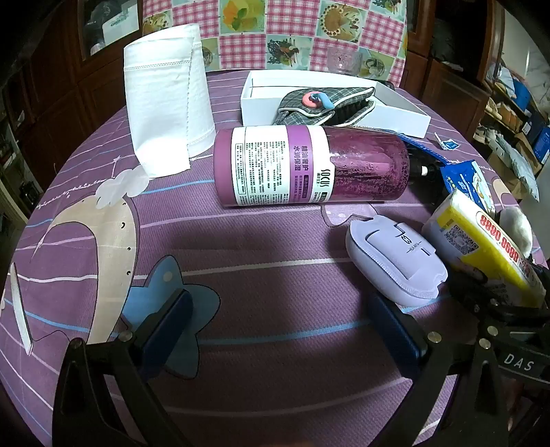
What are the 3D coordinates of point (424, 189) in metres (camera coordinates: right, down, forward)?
(0.149, -0.043, 0.178)

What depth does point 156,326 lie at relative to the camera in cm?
7.3

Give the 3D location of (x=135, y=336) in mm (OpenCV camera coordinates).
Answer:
(-59, 43, 63)

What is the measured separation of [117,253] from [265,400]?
14.8 centimetres

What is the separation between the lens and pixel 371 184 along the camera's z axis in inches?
5.18

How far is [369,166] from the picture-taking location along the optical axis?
0.124 meters

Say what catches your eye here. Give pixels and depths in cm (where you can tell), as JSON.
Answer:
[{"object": "white cloth roll", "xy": [165, 102], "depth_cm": 14.3}, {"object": "tissue pack", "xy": [474, 240]}, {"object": "white box", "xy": [395, 116], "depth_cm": 22.5}, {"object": "purple bottle", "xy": [309, 165], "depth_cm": 12.1}, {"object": "plaid fabric pouch", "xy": [309, 110], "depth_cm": 17.0}, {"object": "lilac case", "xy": [395, 261], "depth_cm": 9.7}]

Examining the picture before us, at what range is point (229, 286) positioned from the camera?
0.120 metres

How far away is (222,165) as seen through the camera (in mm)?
118

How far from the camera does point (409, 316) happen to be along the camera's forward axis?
0.079 metres

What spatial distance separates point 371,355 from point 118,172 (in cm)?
30.2

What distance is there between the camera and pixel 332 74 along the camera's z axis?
33.4 cm

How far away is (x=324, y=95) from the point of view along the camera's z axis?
6.12 inches

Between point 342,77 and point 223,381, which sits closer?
point 223,381

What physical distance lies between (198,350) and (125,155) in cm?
26.7

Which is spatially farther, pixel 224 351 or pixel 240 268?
pixel 240 268

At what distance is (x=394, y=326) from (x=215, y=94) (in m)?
0.450

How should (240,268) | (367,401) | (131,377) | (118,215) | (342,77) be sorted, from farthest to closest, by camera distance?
(342,77), (118,215), (240,268), (367,401), (131,377)
